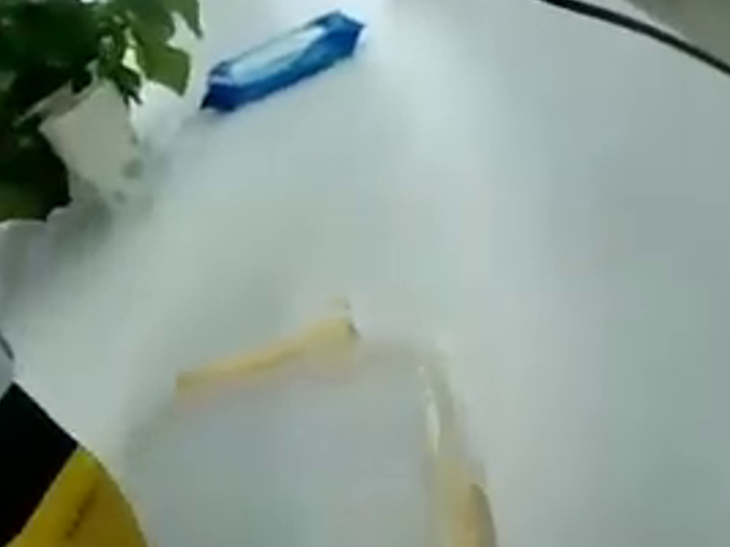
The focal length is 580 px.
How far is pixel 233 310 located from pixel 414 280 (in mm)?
108

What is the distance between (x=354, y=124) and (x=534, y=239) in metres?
0.217

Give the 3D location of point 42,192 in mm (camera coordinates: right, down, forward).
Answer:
(-288, -83, 464)

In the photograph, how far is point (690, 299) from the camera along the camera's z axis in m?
0.222

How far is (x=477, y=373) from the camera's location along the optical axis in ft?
0.773

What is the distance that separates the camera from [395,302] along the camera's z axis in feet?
0.934

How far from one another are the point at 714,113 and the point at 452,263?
0.206m

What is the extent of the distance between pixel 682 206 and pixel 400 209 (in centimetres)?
15.9

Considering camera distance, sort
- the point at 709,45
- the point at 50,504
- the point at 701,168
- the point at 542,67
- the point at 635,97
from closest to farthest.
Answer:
the point at 50,504 → the point at 701,168 → the point at 635,97 → the point at 542,67 → the point at 709,45

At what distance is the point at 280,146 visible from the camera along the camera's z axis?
469 mm

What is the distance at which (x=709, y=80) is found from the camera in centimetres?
34.2

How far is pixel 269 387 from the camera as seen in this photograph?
271mm

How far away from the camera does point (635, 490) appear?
173 millimetres

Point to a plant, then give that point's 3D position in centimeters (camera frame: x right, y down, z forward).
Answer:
(42, 61), at (-26.7, -19.2, 41.6)

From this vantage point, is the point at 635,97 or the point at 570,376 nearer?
the point at 570,376

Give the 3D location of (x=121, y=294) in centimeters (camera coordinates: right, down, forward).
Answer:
(-17.6, 1.0, 39.5)

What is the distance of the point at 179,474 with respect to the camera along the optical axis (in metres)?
0.250

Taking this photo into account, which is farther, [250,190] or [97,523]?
[250,190]
